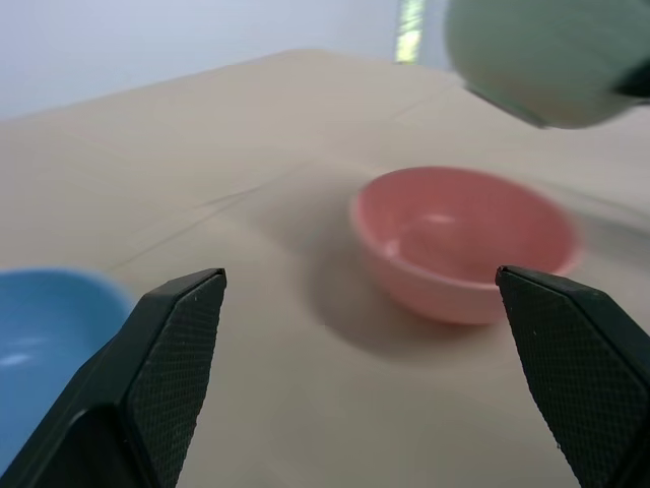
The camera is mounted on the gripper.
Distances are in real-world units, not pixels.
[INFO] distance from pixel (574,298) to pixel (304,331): 182mm
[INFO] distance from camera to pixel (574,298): 73mm
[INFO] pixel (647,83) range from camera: 172mm
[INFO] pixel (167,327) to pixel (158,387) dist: 10mm
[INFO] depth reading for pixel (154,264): 296mm
